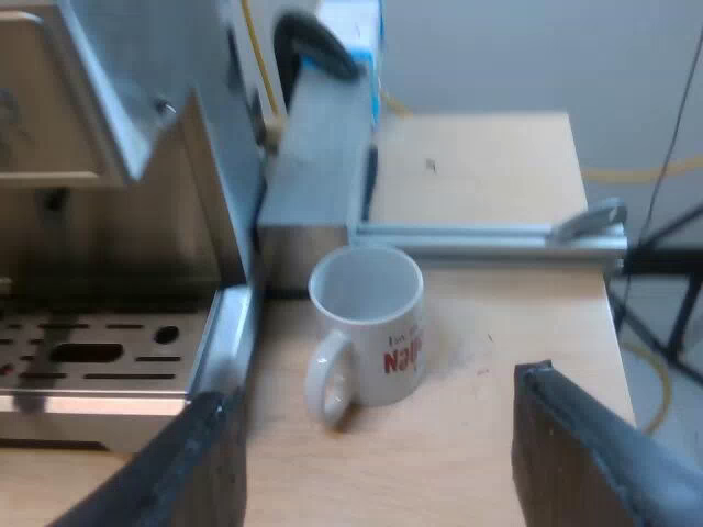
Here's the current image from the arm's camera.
(1) From the camera's point of view, is the white mug at column 368, row 329 or pixel column 494, row 259 farther away? Reply in plain English.
Solution: Seen from the camera, of pixel column 494, row 259 and the white mug at column 368, row 329 the further one is pixel column 494, row 259.
(2) I'd like the distance from the camera to pixel column 359, row 64. Reply in plain English.
Solution: Pixel column 359, row 64 has a depth from the camera of 758 mm.
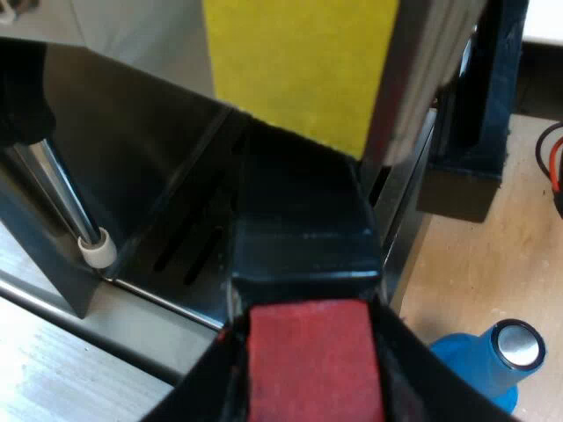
(3) From the camera's point of view, is the handle at column 304, row 255 or the espresso machine at column 132, row 149 farther away? Reply in plain English.
Solution: Seen from the camera, of the espresso machine at column 132, row 149 and the handle at column 304, row 255 the further one is the espresso machine.
(4) I'd like the distance from the camera to pixel column 377, row 405. Reply in plain English.
Solution: Pixel column 377, row 405 has a depth from the camera of 83 mm.
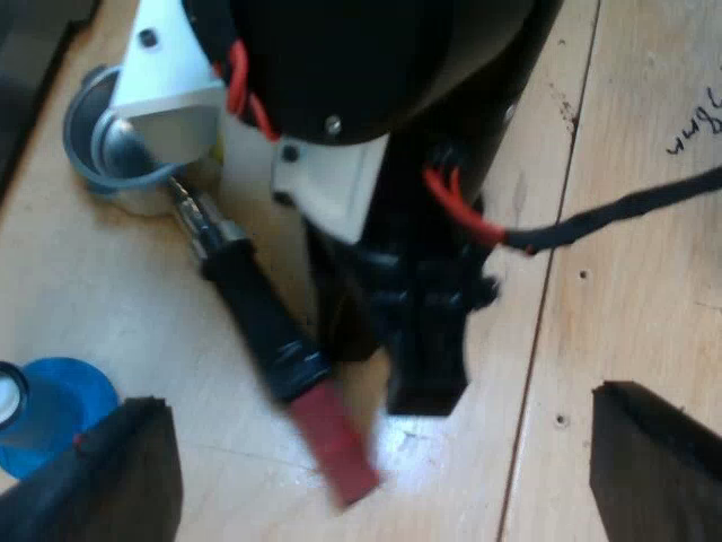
(5) From the camera's point of view, is the blue tamper at column 51, row 412 or the wooden table at column 632, row 283 farther away? Reply in plain English.
Solution: Seen from the camera, of the wooden table at column 632, row 283 and the blue tamper at column 51, row 412 the further one is the wooden table.
(6) I'd like the distance from the camera to the holder at column 123, row 158. Reply in plain English.
Solution: The holder at column 123, row 158 has a depth from the camera of 293 mm.
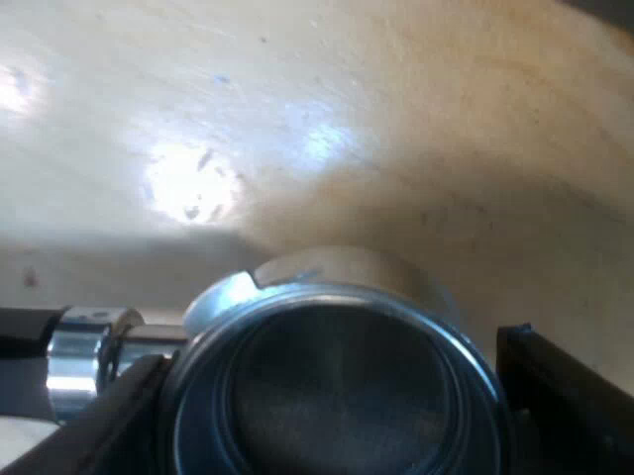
(7) From the camera's point of view, is the holder at column 337, row 396 or pixel column 523, row 275 farther away? Reply in plain English.
Solution: Seen from the camera, of pixel column 523, row 275 and the holder at column 337, row 396 the further one is pixel column 523, row 275.
(8) I'd like the distance from the camera to pixel column 257, row 245. Reply in plain English.
Solution: Pixel column 257, row 245 has a depth from the camera of 154 mm.
